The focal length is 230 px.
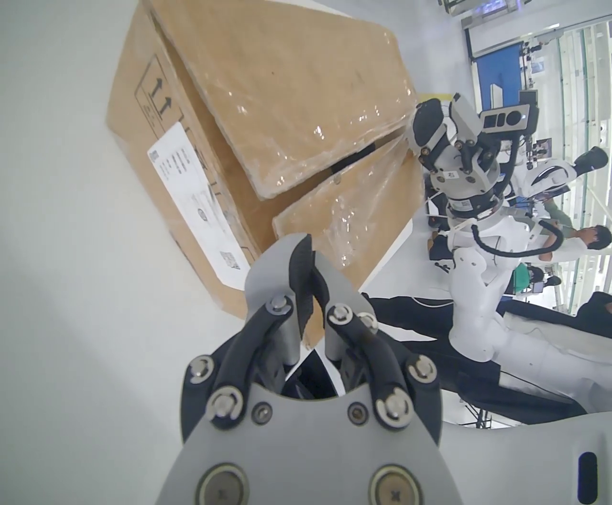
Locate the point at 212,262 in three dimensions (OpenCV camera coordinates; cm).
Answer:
(-8.9, 0.9, 20.8)

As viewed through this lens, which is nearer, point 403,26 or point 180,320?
point 180,320

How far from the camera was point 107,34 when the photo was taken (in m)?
0.195

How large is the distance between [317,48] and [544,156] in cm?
564.6

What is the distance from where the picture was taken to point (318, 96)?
6.32 inches

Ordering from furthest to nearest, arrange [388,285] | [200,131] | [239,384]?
[388,285], [200,131], [239,384]

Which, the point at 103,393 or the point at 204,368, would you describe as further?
the point at 103,393

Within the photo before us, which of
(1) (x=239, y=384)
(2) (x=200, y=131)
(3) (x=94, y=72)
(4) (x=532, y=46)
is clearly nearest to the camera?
(1) (x=239, y=384)

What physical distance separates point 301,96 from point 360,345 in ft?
0.511

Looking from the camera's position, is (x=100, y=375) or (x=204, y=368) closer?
(x=204, y=368)

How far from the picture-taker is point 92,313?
20.5 cm

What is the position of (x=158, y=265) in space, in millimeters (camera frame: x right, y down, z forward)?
(-164, 14, 243)

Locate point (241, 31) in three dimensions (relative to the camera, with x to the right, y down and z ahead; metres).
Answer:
(-0.039, -0.127, 0.124)

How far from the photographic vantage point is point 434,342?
3.043 ft

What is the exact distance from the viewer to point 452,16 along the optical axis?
3.362 metres

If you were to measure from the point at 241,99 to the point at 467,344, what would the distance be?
0.616 meters

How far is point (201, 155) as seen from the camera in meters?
0.126

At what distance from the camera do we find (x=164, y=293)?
248 mm

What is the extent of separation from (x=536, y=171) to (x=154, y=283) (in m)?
2.847

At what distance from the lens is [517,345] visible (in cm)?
49.2

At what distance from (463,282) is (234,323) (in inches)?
15.01

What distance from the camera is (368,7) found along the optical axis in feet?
5.470

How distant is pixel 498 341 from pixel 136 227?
69.4 centimetres
